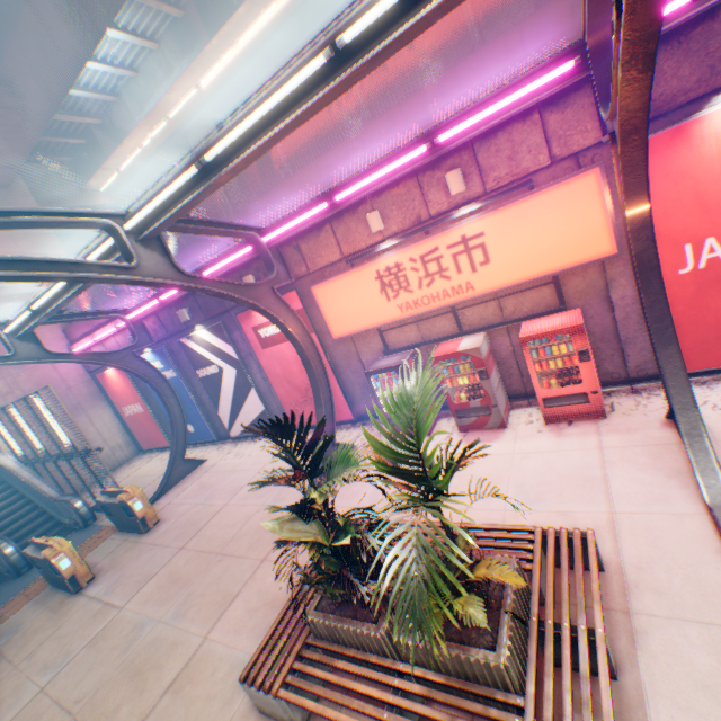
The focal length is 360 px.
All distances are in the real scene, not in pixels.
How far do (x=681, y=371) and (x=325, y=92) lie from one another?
6247mm

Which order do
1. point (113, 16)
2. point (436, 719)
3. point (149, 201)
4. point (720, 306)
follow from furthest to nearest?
point (113, 16), point (720, 306), point (149, 201), point (436, 719)

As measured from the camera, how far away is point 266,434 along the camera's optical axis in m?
4.15

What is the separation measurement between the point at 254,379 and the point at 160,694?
859 cm

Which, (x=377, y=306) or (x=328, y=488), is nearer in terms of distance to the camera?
(x=328, y=488)

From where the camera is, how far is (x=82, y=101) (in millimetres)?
15609

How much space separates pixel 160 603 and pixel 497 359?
8.91 meters

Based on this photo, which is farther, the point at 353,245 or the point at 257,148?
the point at 353,245

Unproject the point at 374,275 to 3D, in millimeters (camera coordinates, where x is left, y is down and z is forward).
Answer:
(-343, -2074, 8789)

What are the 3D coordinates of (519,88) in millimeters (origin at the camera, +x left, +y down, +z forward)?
(-2499, -4266, 5652)

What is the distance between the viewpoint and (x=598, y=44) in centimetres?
495

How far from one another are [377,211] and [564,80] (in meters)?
4.05

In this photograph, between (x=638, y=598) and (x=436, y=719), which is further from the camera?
(x=638, y=598)

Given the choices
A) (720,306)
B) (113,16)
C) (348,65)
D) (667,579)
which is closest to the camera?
(348,65)

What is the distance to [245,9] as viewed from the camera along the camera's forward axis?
12469 mm

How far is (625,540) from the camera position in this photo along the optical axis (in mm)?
4727

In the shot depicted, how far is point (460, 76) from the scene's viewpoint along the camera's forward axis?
6.71 m

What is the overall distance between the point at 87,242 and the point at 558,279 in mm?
25676

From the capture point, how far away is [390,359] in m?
9.24

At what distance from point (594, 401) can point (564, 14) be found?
6614 millimetres

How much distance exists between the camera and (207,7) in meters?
12.8

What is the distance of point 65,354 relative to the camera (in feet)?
36.1

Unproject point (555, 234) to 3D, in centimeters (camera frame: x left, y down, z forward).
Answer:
(-370, -238, 683)
